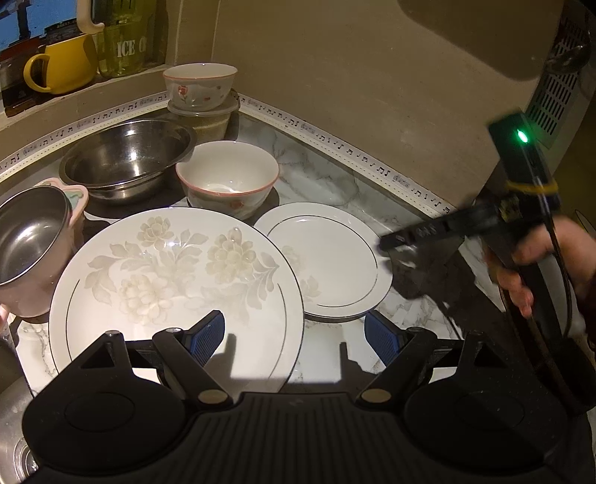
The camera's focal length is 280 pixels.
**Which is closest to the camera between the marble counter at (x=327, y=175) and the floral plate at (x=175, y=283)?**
the floral plate

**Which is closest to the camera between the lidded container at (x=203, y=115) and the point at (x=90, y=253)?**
the point at (x=90, y=253)

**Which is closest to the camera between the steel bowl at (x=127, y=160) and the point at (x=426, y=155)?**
the point at (x=426, y=155)

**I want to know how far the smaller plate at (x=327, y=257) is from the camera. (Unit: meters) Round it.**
I'd estimate 0.31 m.

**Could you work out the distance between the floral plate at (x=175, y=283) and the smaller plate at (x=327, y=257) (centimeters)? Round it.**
It's about 16 cm.

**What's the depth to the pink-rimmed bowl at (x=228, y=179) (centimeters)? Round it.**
About 35 cm.

